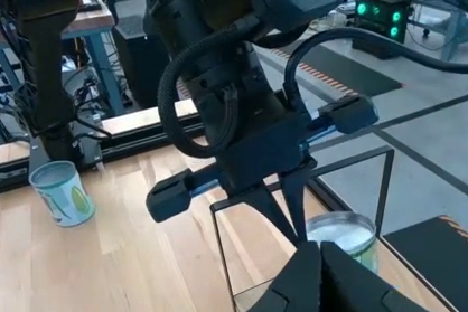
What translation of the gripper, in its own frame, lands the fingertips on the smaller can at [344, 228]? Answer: Shift 4.7 cm right, 8.6 cm down and 20.4 cm forward.
